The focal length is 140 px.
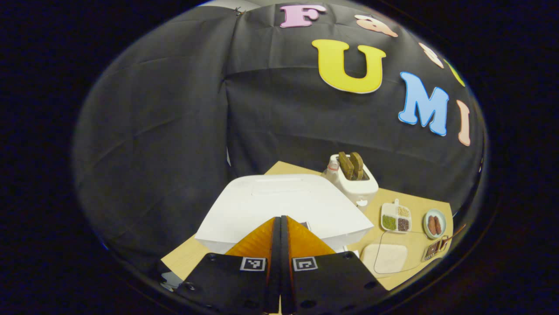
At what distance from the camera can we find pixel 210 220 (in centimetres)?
15.8

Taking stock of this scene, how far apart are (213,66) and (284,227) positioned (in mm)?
937

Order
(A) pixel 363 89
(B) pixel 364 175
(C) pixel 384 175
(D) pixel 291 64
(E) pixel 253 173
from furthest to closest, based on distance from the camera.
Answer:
(E) pixel 253 173
(C) pixel 384 175
(D) pixel 291 64
(A) pixel 363 89
(B) pixel 364 175

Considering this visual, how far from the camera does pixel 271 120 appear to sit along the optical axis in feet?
2.419

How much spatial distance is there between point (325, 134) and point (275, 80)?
0.408m

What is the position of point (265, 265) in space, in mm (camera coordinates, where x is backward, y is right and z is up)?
(-60, -8, -71)

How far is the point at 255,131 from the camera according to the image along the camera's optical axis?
0.813m

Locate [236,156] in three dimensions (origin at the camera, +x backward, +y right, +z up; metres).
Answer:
(-0.960, -0.305, 0.030)

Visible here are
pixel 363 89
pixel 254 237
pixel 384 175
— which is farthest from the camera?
pixel 384 175

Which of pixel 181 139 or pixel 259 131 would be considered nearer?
pixel 181 139

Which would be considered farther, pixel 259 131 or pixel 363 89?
pixel 259 131

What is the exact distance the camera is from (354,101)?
1.722ft

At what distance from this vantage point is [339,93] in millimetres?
536

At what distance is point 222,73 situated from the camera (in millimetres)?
659

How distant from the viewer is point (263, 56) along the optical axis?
55.7 cm

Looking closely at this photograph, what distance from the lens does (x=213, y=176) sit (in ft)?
2.705

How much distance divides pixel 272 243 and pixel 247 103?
0.809 meters

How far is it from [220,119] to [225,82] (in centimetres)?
27.9

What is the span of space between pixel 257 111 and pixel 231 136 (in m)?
0.280

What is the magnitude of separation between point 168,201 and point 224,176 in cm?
43.8

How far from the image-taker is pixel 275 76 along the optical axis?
60.0 centimetres

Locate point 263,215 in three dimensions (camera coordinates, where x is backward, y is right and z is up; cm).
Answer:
(-17.6, -2.1, -8.5)
